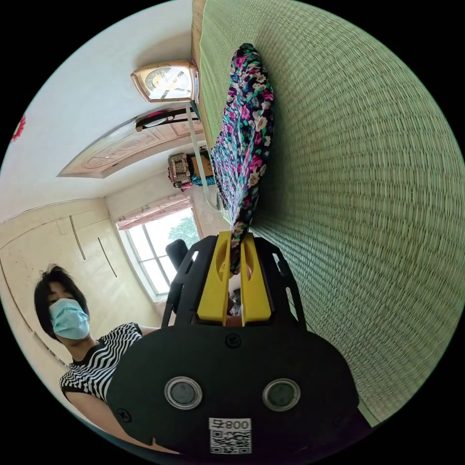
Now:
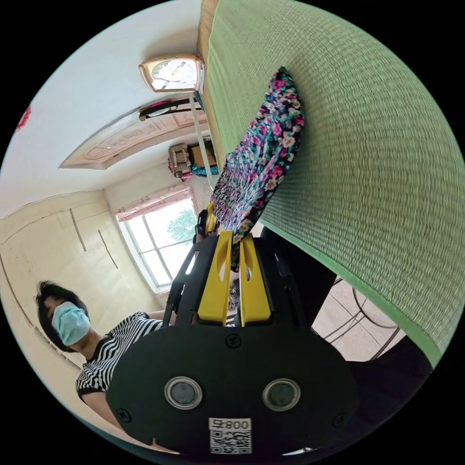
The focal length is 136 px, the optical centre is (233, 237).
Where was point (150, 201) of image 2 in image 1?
[150, 210]
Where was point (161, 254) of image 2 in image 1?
[161, 263]
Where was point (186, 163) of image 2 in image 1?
[186, 174]
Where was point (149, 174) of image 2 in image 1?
[150, 183]
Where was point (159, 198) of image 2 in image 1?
[158, 207]
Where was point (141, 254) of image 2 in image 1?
[141, 263]
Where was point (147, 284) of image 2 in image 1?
[147, 292]
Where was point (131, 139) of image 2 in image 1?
[128, 149]
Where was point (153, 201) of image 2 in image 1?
[153, 210]
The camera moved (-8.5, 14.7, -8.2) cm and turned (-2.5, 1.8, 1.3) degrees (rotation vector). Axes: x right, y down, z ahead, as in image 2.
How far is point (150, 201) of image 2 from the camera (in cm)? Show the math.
Match in image 1: (150, 210)
Lens distortion: too large to triangulate
Depth ~ 270.1 cm
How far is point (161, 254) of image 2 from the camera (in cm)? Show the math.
Match in image 1: (161, 263)
Lens distortion: too large to triangulate
Depth ~ 353.6 cm
